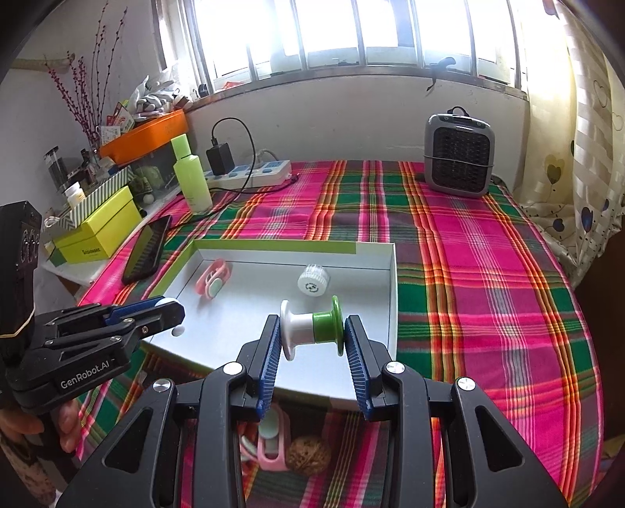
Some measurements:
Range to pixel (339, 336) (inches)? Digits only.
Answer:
4.4
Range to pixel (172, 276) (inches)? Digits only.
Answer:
9.8
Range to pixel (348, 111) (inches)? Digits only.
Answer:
19.4
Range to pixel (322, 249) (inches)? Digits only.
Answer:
9.6
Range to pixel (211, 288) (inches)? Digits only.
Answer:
9.6
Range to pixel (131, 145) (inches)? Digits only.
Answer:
16.9
